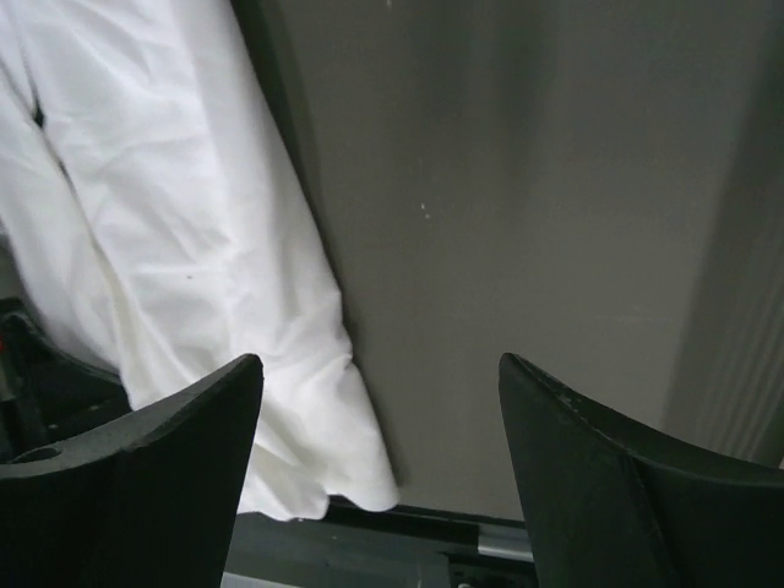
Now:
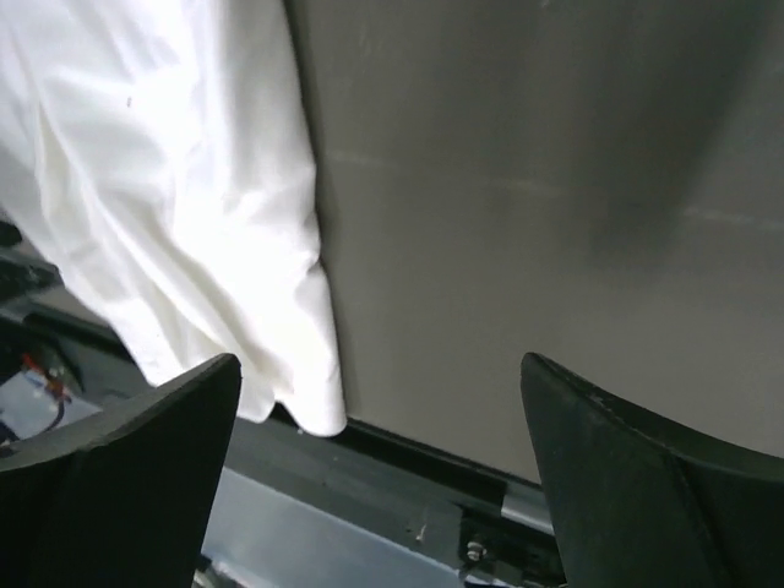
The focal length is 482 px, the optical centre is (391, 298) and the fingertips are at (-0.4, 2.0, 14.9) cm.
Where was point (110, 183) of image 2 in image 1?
[181, 340]
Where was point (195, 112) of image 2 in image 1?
[245, 272]
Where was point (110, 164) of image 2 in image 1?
[179, 326]
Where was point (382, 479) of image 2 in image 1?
[377, 547]
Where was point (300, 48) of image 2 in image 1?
[319, 218]
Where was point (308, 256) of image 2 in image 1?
[343, 357]
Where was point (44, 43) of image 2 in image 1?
[127, 251]
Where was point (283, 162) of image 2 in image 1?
[316, 292]
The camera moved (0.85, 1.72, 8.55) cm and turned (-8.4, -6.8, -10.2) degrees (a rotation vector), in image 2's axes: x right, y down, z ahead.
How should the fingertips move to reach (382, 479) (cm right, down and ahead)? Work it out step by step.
Same point in image 1: (377, 547)
Lens distortion: small, but the parallax is too slight for a reliable depth
Estimated depth ≈ 34.3 cm
Right of the camera = (x − centre x) × depth ÷ focal length = (382 − 391) × 34.3 ÷ 482 = -0.6 cm
Down from the camera = (y − centre y) × depth ÷ focal length = (479 − 298) × 34.3 ÷ 482 = 12.9 cm
From the fingertips = (right, down, depth) − fingertips = (-0.6, 12.9, 34.3) − (-0.4, 2.0, 14.9) = (-0.2, 10.9, 19.4) cm
Between the fingers? no
